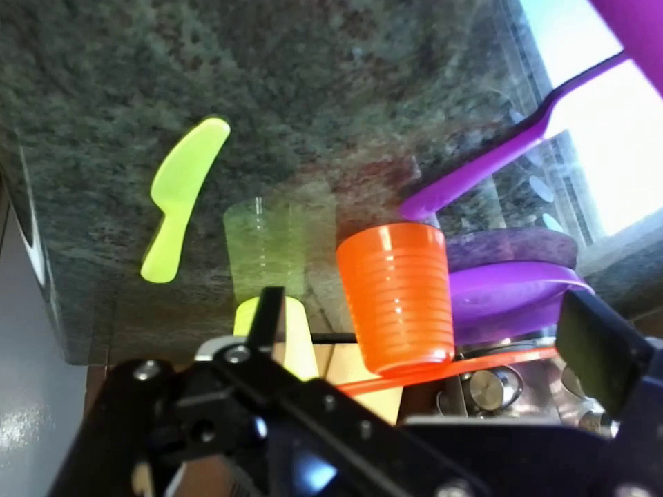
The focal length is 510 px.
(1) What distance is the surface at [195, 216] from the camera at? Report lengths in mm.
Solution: 290 millimetres.
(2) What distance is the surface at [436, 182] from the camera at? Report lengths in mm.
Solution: 278 millimetres.
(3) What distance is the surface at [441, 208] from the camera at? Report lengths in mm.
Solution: 314 millimetres.
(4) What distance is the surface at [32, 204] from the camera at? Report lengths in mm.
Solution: 264 millimetres.
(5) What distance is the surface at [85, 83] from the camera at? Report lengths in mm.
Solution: 192 millimetres.
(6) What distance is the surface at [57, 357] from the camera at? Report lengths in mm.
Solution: 587 millimetres.
